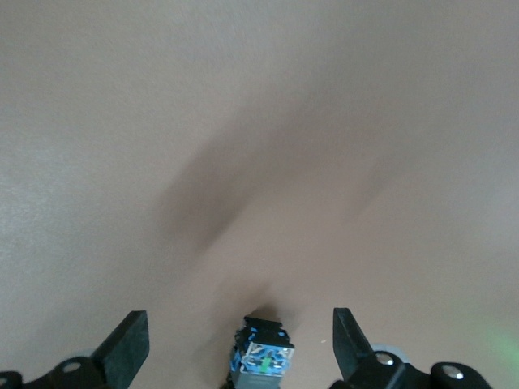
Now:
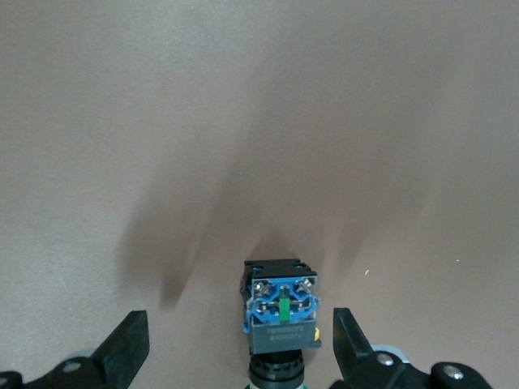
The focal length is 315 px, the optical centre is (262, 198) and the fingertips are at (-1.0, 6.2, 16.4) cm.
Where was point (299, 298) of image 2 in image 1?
[277, 359]
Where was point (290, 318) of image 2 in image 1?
[266, 371]
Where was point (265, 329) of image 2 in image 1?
[248, 375]
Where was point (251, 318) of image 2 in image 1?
[242, 365]
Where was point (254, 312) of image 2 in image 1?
[245, 363]
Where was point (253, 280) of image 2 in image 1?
[251, 343]
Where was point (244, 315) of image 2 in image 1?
[232, 355]
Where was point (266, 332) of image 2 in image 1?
[248, 377]
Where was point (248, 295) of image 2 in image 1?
[243, 350]
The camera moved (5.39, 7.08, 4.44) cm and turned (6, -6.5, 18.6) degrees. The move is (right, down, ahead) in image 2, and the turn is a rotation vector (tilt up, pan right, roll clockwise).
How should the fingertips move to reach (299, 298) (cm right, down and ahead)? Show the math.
Same point in image 1: (277, 359)
Lens distortion: small
Without the rotation = (277, 359) rotated by (-6, 6.5, -18.6) degrees = (375, 386)
Parallax in y = 386 − 298 = 88 px
Pixels from centre = 386 − 198 = 188 px
Depth = (focal length × move down − pixels from centre × move ahead) / parallax = (315 × 7.08 − 188 × 4.44) / 88 = (2230.2 − 834.72) / 88 = 1395.48 / 88 = 15.9 cm
Right of the camera = (x − centre x) × depth / focal length = (299 − 262) × 15.9 / 315 = 1.9 cm
Down from the camera = (y − centre y) × depth / focal length = (298 − 198) × 15.9 / 315 = 5.0 cm
Offset = (right, down, depth) − fingertips = (1.9, 5.0, 15.9) − (-1.0, 6.2, 16.4) = (2.9, -1.2, -0.5) cm
Would the fingertips close on that exact spot? maybe
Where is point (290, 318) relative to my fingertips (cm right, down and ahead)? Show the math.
Same point in image 1: (266, 371)
Lens distortion: small
Without the rotation = (266, 371) rotated by (-6, 6.5, -18.6) degrees = (368, 403)
Parallax in y = 403 − 318 = 85 px
Pixels from centre = 403 − 198 = 205 px
Depth = (focal length × move down − pixels from centre × move ahead) / parallax = (315 × 7.08 − 205 × 4.44) / 85 = (2230.2 − 910.2) / 85 = 1320 / 85 = 15.5 cm
Right of the camera = (x − centre x) × depth / focal length = (290 − 262) × 15.5 / 315 = 1.4 cm
Down from the camera = (y − centre y) × depth / focal length = (318 − 198) × 15.5 / 315 = 5.9 cm
Offset = (right, down, depth) − fingertips = (1.4, 5.9, 15.5) − (-1.0, 6.2, 16.4) = (2.4, -0.3, -0.9) cm
Would the fingertips close on that exact spot? maybe
